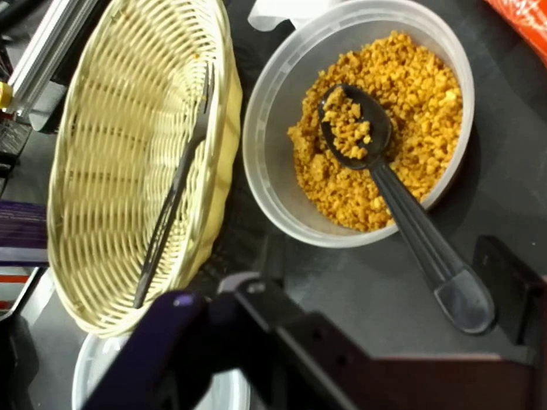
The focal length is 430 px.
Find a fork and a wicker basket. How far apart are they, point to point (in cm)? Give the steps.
Fork: at (179, 184), depth ≈ 27.7 cm
Wicker basket: at (105, 145), depth ≈ 32.2 cm
Offset in the image plane ≈ 7.6 cm
Depth offset = 32.2 − 27.7 = 4.5 cm
Straight-line distance = √(offset in the image plane² + depth offset²) = √(7.6² + 4.5²) = 8.8 cm
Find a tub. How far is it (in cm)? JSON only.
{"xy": [272, 163], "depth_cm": 24.2}
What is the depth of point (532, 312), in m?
0.127
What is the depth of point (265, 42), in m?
0.291
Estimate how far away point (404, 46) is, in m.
0.214
